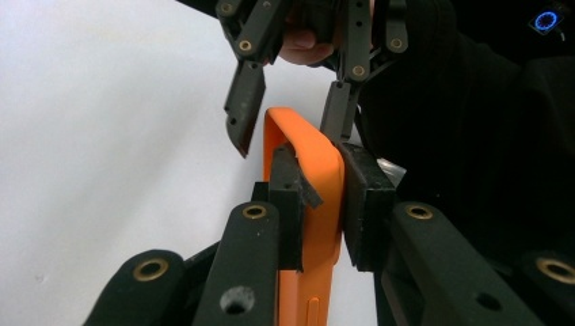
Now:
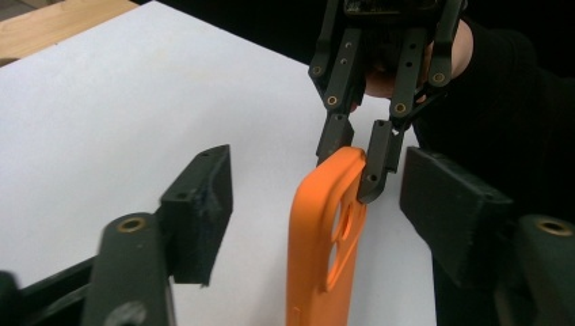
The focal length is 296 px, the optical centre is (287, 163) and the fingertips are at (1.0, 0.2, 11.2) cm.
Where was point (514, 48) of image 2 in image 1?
[437, 7]
